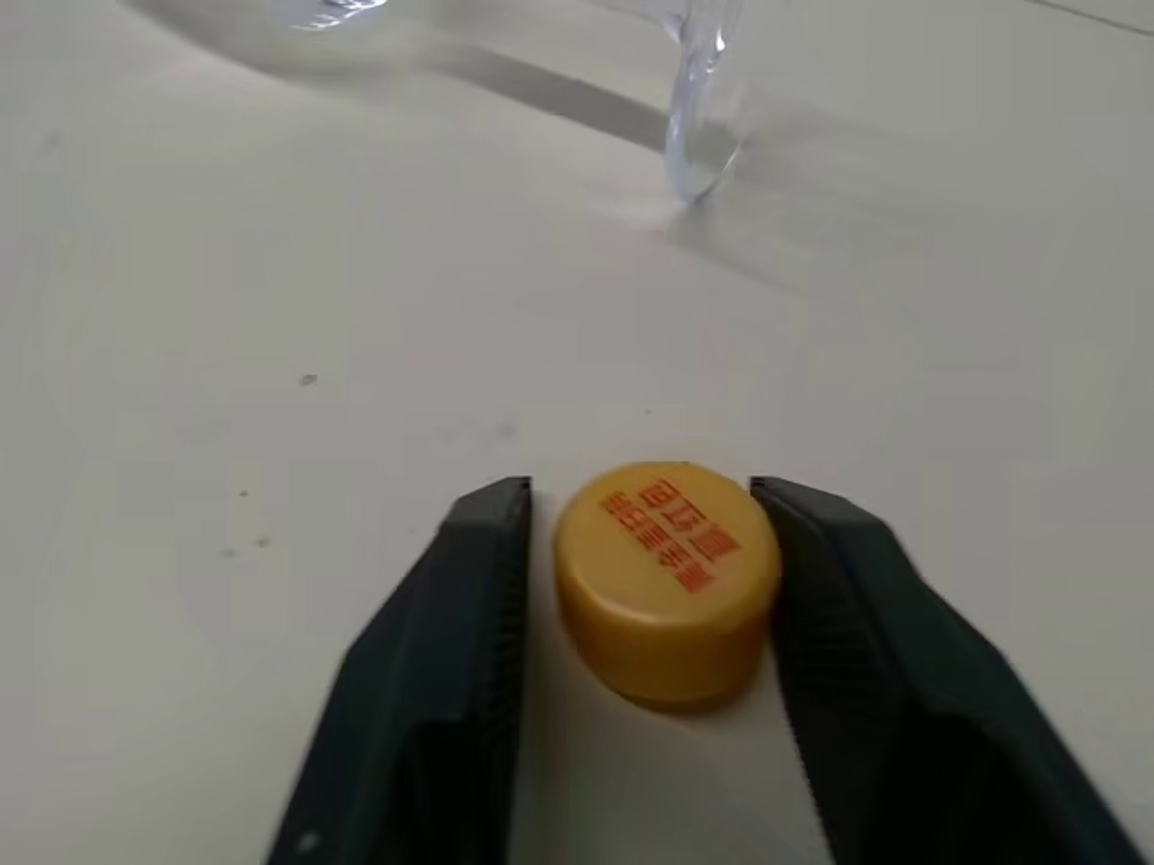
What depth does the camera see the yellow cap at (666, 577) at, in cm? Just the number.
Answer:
8.7
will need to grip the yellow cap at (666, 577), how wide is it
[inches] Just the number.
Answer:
1.1
